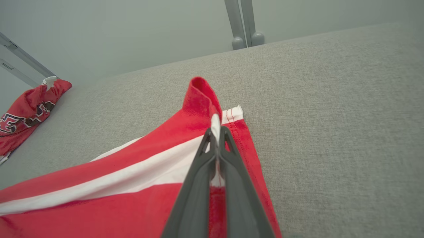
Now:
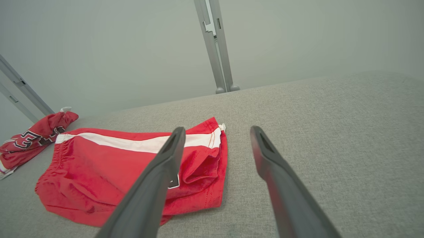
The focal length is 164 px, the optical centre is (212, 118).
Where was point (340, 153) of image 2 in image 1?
out of view
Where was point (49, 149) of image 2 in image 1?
[39, 131]
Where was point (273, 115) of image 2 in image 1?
[331, 96]
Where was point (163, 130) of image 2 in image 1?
[157, 115]
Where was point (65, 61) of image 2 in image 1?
[47, 16]
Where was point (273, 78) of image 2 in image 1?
[313, 21]
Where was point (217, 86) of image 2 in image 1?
[234, 36]
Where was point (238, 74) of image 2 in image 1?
[263, 17]
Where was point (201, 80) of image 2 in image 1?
[213, 28]
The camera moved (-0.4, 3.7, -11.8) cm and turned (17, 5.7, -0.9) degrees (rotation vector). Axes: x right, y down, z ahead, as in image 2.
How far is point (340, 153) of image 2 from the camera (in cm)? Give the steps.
In image 1: out of view, so can't triangulate
Estimated depth ~ 21.1 cm
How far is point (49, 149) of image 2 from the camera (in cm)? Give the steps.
In image 1: (39, 131)
Lens distortion: too large to triangulate
Estimated depth ~ 40.5 cm
